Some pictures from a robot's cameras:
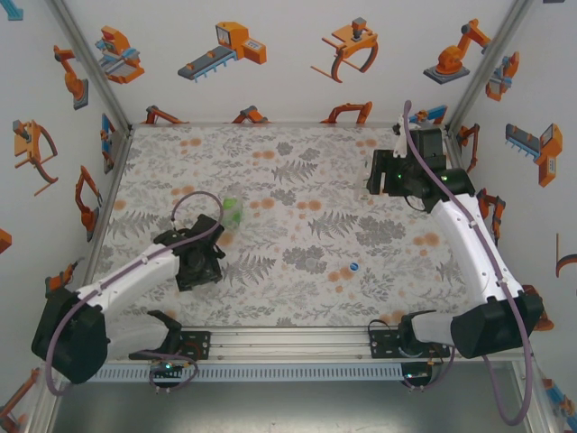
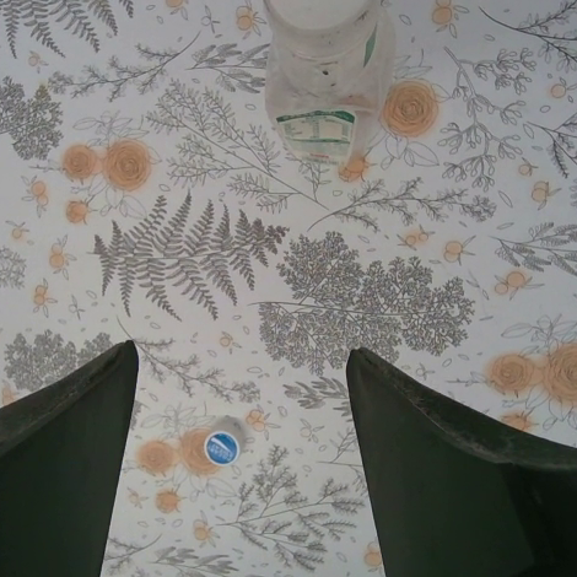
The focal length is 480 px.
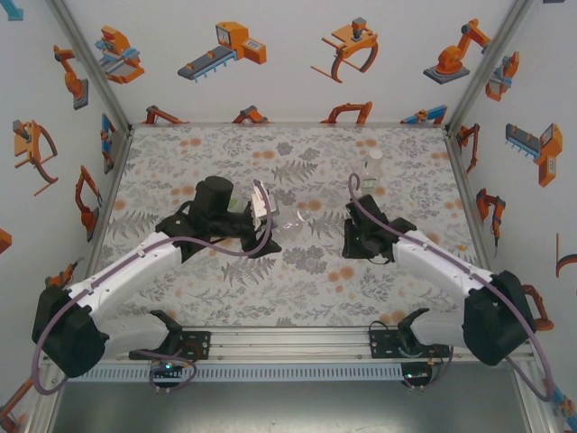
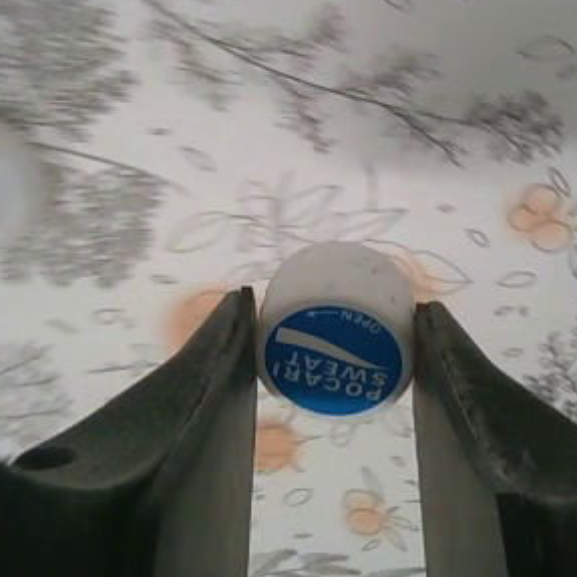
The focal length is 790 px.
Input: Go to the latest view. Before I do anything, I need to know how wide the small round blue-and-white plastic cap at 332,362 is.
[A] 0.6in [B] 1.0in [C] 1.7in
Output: B
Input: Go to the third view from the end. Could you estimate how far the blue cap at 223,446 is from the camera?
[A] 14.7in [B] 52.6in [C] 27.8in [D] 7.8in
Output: A
